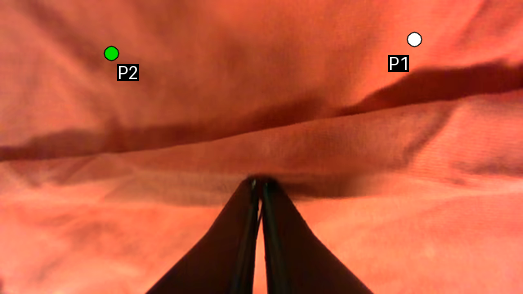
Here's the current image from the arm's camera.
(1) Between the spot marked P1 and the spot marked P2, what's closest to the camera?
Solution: The spot marked P1
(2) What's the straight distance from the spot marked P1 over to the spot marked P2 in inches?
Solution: About 4.5 inches
